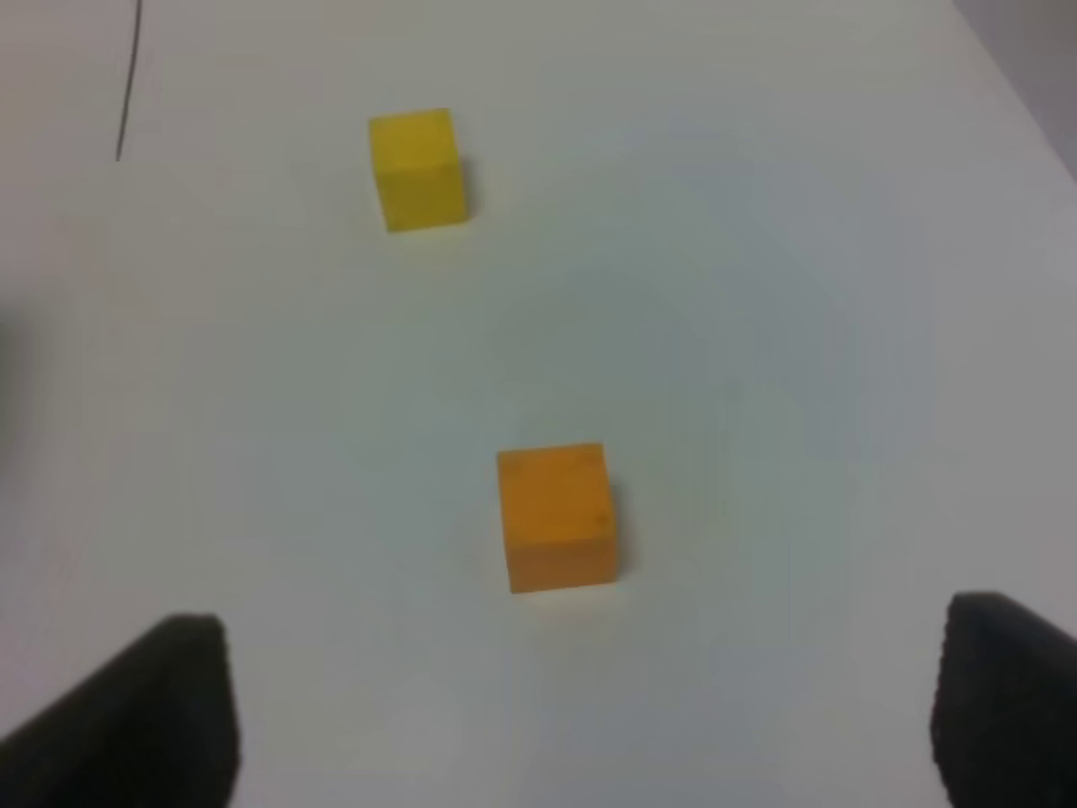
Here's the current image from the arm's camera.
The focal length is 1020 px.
How wide is the yellow cube, so I know how far to open the claw? No need to be exact. Answer in a sentence. -> For the yellow cube, the width is 0.04 metres.
